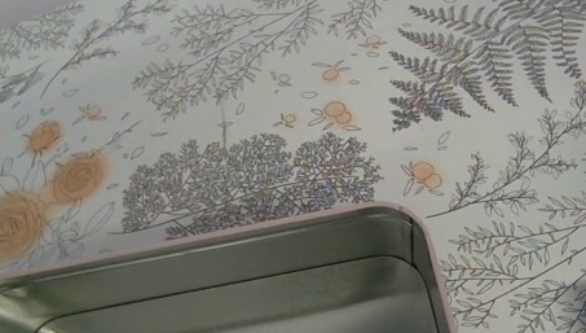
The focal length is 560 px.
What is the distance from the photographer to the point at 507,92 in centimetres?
28.4

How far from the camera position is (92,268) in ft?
0.711

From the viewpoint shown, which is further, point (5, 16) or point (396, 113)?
point (5, 16)

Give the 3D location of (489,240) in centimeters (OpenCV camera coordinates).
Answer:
(8.9, 3.3, 24.6)

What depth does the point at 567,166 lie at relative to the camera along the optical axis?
0.256m

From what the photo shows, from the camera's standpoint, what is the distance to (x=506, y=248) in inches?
9.53

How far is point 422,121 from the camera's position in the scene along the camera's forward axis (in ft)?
0.937

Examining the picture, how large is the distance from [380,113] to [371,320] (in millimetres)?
109

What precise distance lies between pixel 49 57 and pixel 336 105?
18.5 cm

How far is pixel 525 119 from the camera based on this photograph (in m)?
0.274

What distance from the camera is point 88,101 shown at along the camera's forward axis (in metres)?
0.335

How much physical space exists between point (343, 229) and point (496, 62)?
147 mm

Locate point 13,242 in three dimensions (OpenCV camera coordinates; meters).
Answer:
(-0.139, 0.038, 0.295)

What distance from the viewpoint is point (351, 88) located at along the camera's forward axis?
0.305m

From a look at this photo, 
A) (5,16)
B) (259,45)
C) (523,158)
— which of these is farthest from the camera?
(5,16)

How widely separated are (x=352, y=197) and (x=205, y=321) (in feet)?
0.289

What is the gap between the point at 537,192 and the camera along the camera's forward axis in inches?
9.94

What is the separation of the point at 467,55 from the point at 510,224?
104 mm

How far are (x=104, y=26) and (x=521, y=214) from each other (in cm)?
27.6

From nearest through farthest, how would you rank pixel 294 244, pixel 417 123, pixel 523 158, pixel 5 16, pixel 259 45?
pixel 294 244, pixel 523 158, pixel 417 123, pixel 259 45, pixel 5 16

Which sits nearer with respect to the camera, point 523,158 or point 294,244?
point 294,244

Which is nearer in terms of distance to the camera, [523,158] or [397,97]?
[523,158]

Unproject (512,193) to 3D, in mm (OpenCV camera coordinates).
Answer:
(104, 13, 255)
